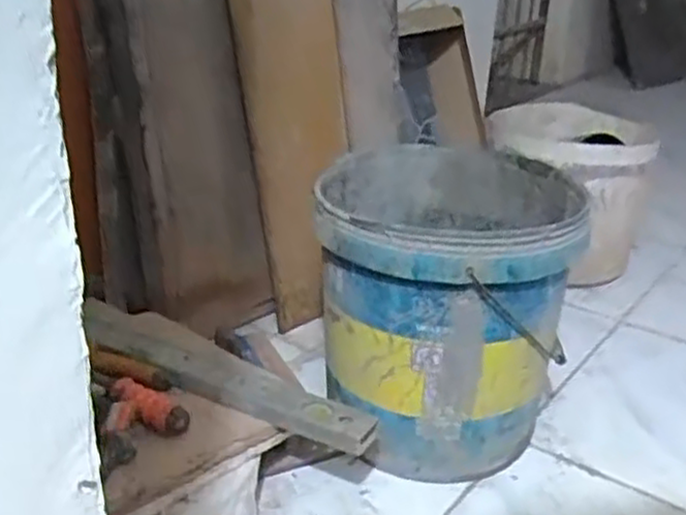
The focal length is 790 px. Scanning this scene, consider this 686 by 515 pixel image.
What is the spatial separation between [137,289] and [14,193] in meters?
0.91

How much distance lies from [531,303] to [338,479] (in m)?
0.30

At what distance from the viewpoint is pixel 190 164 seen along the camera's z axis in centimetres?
113.7

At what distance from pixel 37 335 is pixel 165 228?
0.89m

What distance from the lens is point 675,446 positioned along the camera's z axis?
3.202ft

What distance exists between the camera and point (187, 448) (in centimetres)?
77.5

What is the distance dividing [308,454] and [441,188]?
1.208 feet

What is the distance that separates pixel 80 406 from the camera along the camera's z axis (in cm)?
32.3

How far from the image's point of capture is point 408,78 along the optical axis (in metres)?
1.45

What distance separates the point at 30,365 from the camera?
0.968ft

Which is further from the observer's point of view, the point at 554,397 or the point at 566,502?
the point at 554,397

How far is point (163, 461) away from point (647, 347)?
76.0cm

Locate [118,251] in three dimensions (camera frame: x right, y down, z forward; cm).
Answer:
(-32.9, -0.8, 114.2)

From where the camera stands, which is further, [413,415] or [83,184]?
[83,184]

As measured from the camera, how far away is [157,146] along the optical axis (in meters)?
1.07

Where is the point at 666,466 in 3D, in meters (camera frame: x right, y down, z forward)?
(0.379, 0.245, 0.932)

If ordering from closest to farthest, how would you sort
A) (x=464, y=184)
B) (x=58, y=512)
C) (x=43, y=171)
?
1. (x=43, y=171)
2. (x=58, y=512)
3. (x=464, y=184)

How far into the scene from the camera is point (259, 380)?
86.8 centimetres

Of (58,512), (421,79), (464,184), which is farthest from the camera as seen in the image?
(421,79)

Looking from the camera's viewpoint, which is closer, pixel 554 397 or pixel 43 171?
pixel 43 171

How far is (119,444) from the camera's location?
0.73 metres

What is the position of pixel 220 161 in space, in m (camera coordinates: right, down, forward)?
(-0.186, -0.145, 1.187)

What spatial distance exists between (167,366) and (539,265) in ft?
1.37
